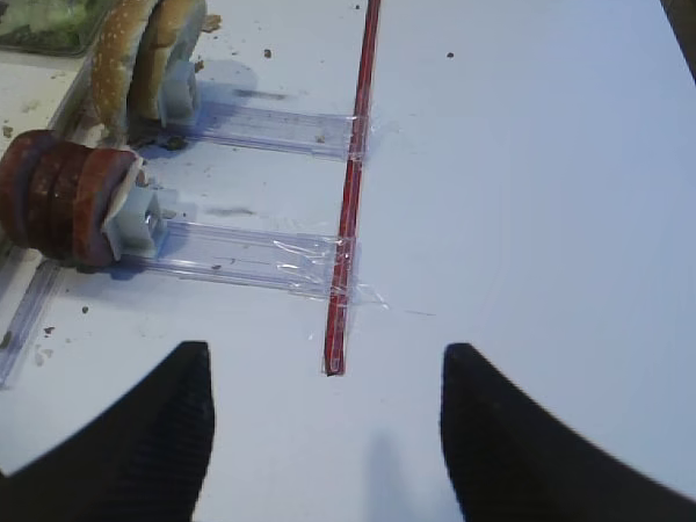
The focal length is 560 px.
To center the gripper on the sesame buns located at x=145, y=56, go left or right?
left

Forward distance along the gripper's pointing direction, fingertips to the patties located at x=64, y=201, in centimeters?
17 cm

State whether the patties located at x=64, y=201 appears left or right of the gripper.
left

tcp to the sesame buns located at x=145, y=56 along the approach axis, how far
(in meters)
0.24 m

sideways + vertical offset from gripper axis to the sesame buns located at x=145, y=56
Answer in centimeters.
left 10 cm / up 5 cm

